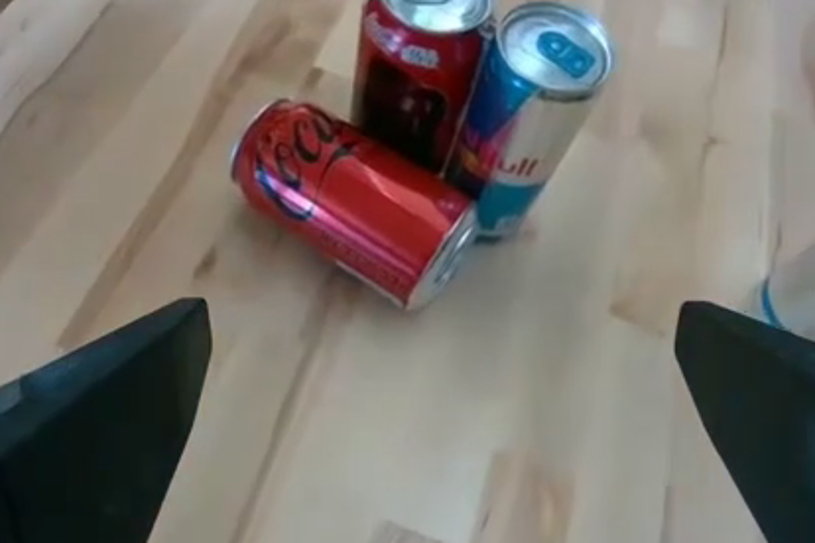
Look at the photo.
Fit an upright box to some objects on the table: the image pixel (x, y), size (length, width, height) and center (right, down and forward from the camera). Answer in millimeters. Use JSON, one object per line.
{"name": "blue energy drink can", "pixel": [542, 71], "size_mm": [53, 48, 134], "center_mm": [50, -63, 320]}
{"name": "red soda can", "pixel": [386, 221], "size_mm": [123, 53, 66], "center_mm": [-32, -28, 328]}

